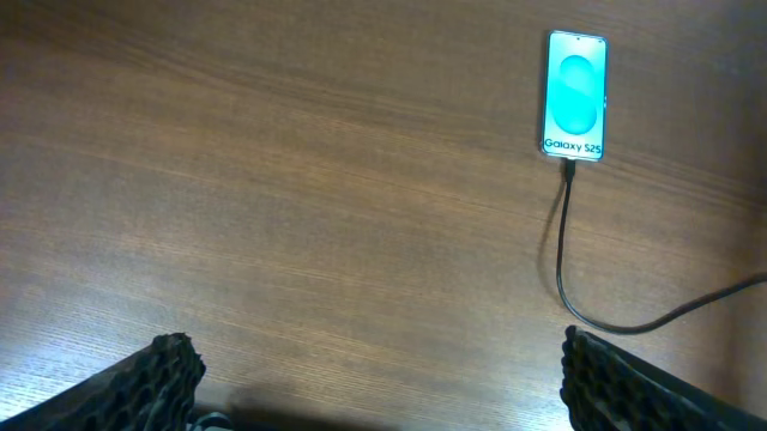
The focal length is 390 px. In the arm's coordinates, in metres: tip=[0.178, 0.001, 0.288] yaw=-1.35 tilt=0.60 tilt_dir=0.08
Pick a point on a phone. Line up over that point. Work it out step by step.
Phone: at (577, 76)
Spot straight below the gripper: (354, 291)
Offset right in the image ≈ 0.246 m
Offset up in the image ≈ 0.239 m
Image right, in the arm's axes = (cos(yaw), sin(yaw)) = (cos(-1.35), sin(-1.35)) = (0.219, -0.976)
Image up, in the arm's axes = (-sin(yaw), cos(yaw)) = (0.976, 0.219)
Move = offset right · image right + offset up · image up = 0.246 · (0.219, -0.976) + 0.239 · (0.976, 0.219) = (0.287, -0.188) m
Target = tip + move = (0.178, 0.001) + (0.287, -0.188) = (0.465, -0.187) m
Distance to move = √(0.287² + (-0.188)²) = 0.343 m
Lined up already (within 0.02 m)? 0.343 ≥ 0.02, so no
